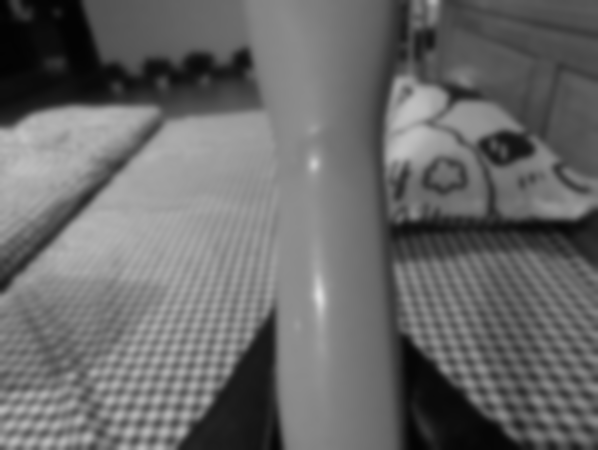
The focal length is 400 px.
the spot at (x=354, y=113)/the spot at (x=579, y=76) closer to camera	the spot at (x=354, y=113)
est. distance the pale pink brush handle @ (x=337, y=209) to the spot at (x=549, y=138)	82.1cm
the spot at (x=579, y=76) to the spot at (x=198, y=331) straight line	71.6cm
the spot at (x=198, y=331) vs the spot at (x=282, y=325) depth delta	51.2cm
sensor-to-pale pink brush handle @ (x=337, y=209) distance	7.9cm
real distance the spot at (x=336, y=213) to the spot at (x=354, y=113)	2.4cm
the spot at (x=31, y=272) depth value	75.5cm
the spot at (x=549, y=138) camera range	74.6cm
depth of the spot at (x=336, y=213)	7.9cm
